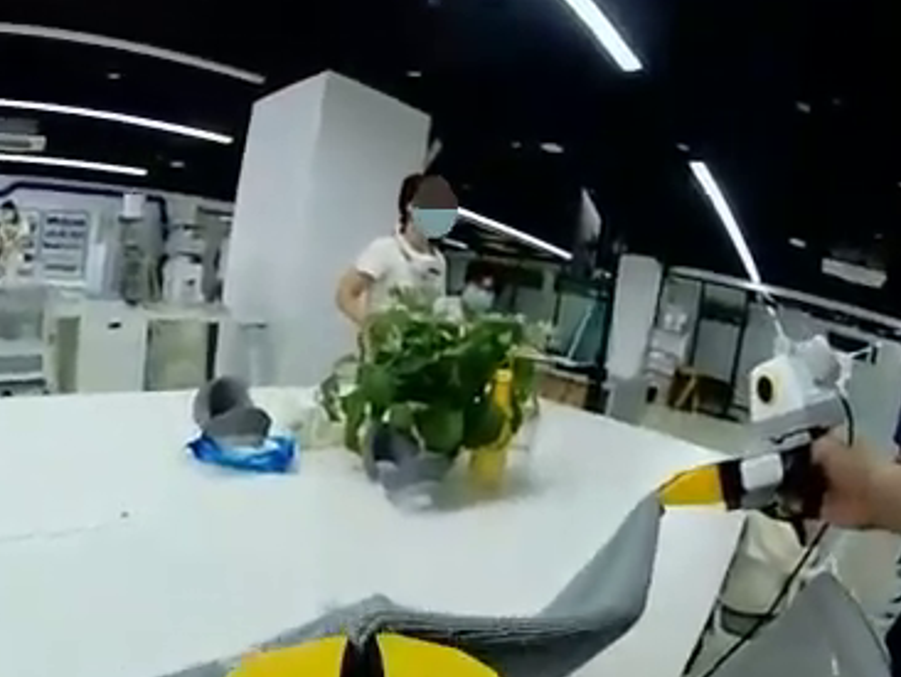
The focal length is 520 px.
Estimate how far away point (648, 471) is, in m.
1.17
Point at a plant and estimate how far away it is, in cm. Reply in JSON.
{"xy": [424, 368], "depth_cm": 84.0}
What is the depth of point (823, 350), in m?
0.29
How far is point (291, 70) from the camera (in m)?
3.45
